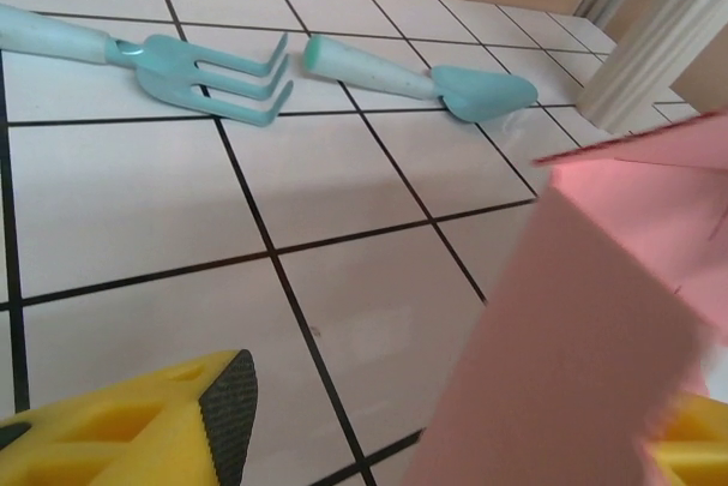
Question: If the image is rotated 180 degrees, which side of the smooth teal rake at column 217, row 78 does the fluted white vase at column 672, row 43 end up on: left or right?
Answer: left

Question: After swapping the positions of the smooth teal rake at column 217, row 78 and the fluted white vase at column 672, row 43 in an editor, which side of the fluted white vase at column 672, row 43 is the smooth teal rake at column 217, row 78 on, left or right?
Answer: right

